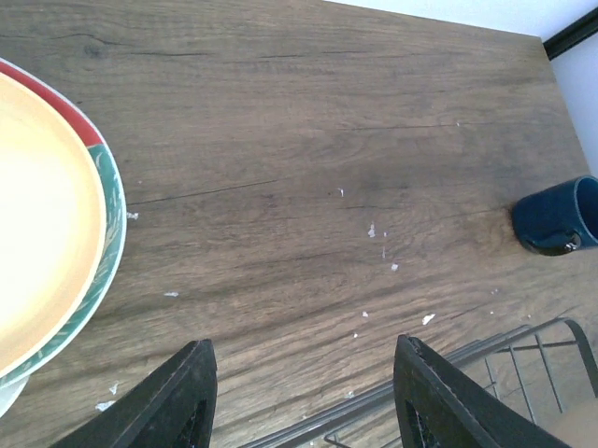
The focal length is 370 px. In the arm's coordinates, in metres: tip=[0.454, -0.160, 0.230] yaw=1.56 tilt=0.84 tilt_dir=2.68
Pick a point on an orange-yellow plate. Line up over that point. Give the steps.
Orange-yellow plate: at (52, 207)
Spot straight below the gripper: (182, 348)
Offset right in the picture: about -0.094 m
Offset up in the picture: about 0.088 m
Picture right, in the arm's axes = (cos(yaw), sin(yaw)) = (cos(1.56), sin(1.56)) = (0.011, 1.000)
Picture up, in the arm's axes = (-sin(yaw), cos(yaw)) = (-1.000, 0.011)
Move = offset right * picture right + offset up * picture up = -0.094 * (0.011, 1.000) + 0.088 * (-1.000, 0.011) = (-0.089, -0.093) m
Target = tip + move = (0.454, -0.160) + (-0.089, -0.093) = (0.365, -0.253) m
Distance to move = sqrt((-0.089)^2 + (-0.093)^2) = 0.129 m
Lined up before the move (within 0.02 m)? 0.129 >= 0.02, so no
